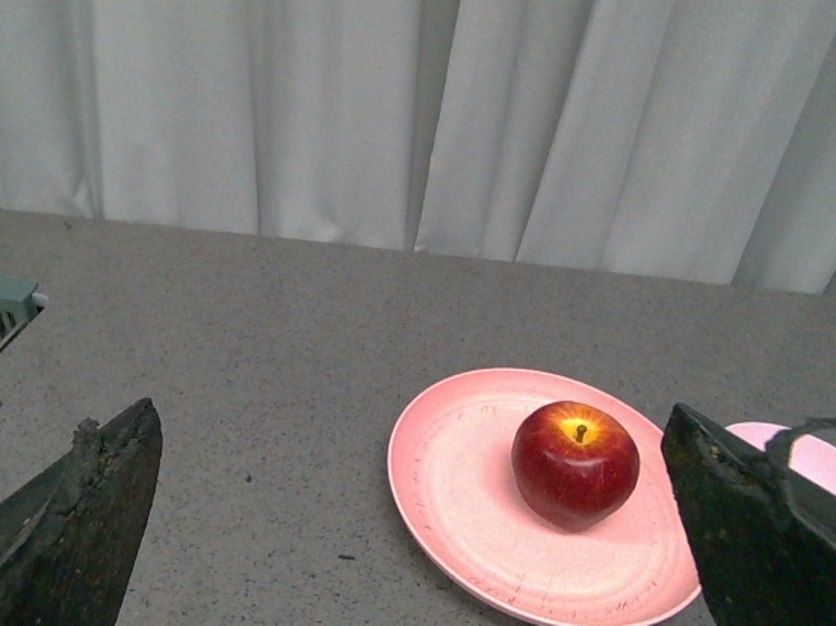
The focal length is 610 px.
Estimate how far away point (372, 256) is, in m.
0.743
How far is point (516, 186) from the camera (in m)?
0.708
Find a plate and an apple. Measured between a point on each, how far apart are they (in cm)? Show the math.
Plate: pixel (622, 575), depth ≈ 39.1 cm
Apple: pixel (575, 460), depth ≈ 38.4 cm
Gap across the image ≈ 8.4 cm
Depth gap = 39.1 - 38.4 = 0.7 cm
Straight-line distance = sqrt(gap across the image^2 + depth gap^2) = sqrt(8.4^2 + 0.7^2) = 8.4 cm
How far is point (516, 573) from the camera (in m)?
0.389
